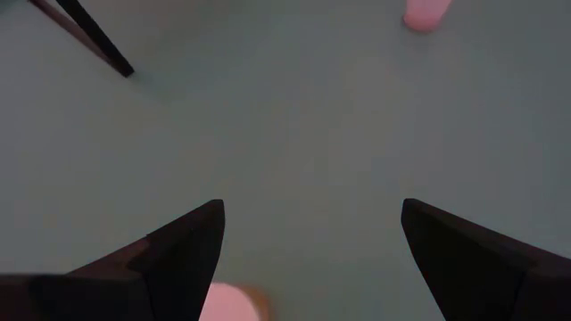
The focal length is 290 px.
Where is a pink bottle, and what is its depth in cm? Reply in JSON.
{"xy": [429, 19], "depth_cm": 23.8}
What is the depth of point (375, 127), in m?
0.224
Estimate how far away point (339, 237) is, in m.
0.196
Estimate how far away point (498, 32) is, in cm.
25.0
